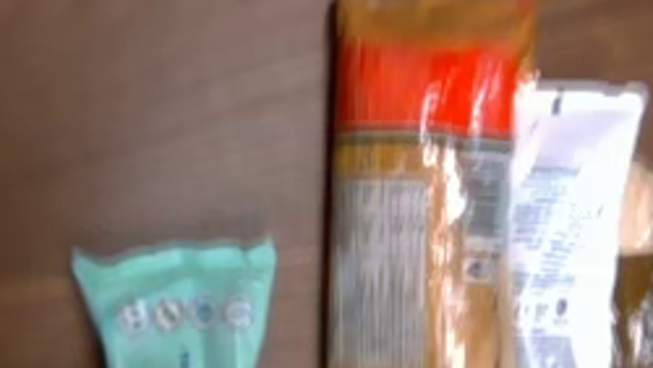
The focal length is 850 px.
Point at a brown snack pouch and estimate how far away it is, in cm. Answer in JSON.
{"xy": [434, 50], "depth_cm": 37.4}
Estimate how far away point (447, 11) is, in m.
0.388
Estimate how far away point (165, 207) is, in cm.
38.1
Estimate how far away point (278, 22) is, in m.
0.396
